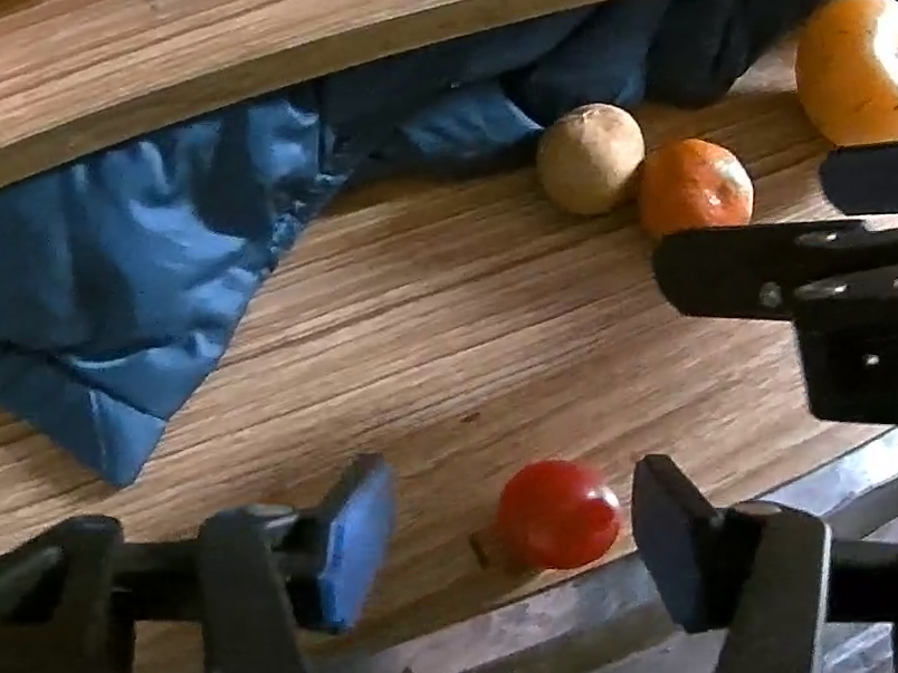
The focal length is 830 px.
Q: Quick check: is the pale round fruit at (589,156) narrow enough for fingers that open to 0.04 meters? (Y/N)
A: Y
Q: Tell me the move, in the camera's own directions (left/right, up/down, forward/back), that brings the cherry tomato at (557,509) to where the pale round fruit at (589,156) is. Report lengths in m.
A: right: 0.009 meters; up: 0.077 meters; forward: 0.037 meters
